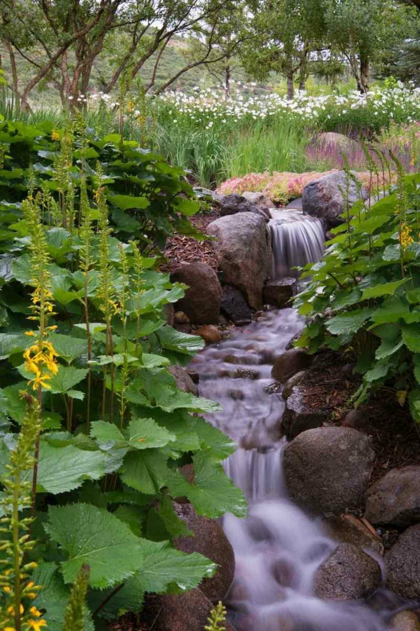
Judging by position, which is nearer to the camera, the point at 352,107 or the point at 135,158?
the point at 135,158

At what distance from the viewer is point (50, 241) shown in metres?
2.57

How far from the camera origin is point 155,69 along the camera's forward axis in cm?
1861

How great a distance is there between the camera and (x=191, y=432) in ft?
5.22

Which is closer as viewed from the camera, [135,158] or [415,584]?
[415,584]

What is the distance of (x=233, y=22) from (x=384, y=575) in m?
21.0

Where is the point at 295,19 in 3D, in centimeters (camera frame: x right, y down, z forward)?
(372, -1290, 2395)

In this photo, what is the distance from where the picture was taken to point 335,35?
2302 centimetres

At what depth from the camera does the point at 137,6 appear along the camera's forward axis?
1659 cm

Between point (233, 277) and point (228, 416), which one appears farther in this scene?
point (233, 277)

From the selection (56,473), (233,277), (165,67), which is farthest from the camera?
(165,67)

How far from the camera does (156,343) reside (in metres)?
2.25

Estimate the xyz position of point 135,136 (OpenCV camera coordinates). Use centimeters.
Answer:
(-95, -228, 701)

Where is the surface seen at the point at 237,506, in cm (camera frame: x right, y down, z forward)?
(8, 52, 150)

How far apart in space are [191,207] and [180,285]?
6.14 feet

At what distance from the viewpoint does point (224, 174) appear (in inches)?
379

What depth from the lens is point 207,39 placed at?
22078 millimetres

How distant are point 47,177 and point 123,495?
121 inches

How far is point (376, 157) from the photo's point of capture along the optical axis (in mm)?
10258

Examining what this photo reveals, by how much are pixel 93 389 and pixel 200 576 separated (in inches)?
38.4

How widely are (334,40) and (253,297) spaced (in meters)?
21.6

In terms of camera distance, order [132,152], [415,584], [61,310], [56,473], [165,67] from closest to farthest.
[56,473] < [61,310] < [415,584] < [132,152] < [165,67]

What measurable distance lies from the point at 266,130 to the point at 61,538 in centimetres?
1226
